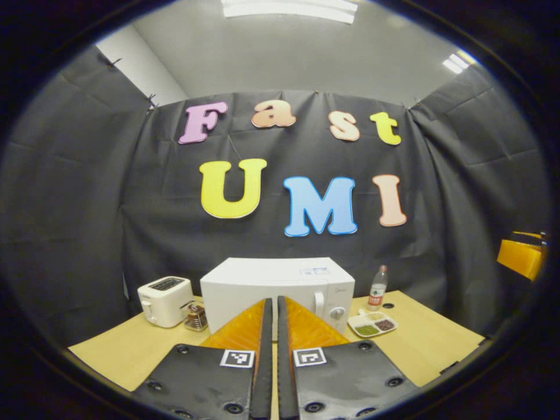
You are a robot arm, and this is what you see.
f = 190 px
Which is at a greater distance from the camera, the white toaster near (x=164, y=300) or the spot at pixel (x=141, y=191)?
the spot at pixel (x=141, y=191)
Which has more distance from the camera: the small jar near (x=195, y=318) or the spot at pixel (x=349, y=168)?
the spot at pixel (x=349, y=168)
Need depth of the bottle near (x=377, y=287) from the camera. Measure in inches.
24.5 in
